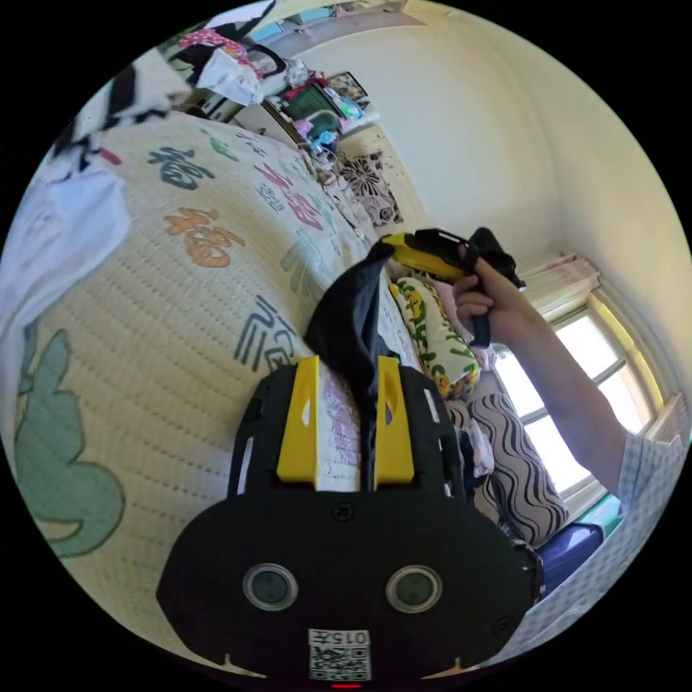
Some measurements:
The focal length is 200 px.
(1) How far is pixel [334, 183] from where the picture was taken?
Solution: Roughly 79.3 cm from the viewpoint.
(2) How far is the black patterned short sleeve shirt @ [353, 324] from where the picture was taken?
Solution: Roughly 19.3 cm from the viewpoint.
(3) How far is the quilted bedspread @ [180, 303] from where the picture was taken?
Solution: Roughly 8.5 cm from the viewpoint.
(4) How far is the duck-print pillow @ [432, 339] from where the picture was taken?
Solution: Roughly 114.9 cm from the viewpoint.
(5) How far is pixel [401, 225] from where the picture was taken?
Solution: Roughly 144.2 cm from the viewpoint.
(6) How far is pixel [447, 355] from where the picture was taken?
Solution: Roughly 107.4 cm from the viewpoint.
